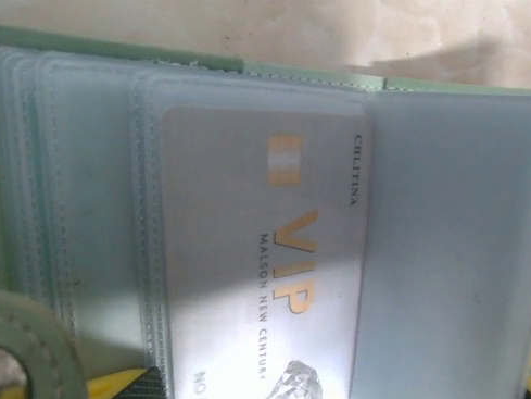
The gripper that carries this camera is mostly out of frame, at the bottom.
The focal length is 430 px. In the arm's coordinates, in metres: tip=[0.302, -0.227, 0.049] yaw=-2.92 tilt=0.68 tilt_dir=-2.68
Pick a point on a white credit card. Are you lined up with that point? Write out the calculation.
White credit card: at (264, 188)
Where the gripper would land, going straight down: (289, 360)
Error right in the picture ~ -0.006 m
Error up in the picture ~ 0.043 m
Picture right, in the arm's axes = (cos(yaw), sin(yaw)) = (cos(-2.92), sin(-2.92)) = (-0.976, -0.220)
Picture up, in the arm's axes = (-sin(yaw), cos(yaw)) = (0.220, -0.976)
Move = error right * picture right + error up * picture up = -0.006 * (-0.976, -0.220) + 0.043 * (0.220, -0.976) = (0.015, -0.041) m
Goal = tip + move = (0.302, -0.227) + (0.015, -0.041) = (0.317, -0.268) m
Distance to move = sqrt(0.015**2 + (-0.041)**2) = 0.044 m
Lined up (within 0.02 m)? 0.044 >= 0.02, so no
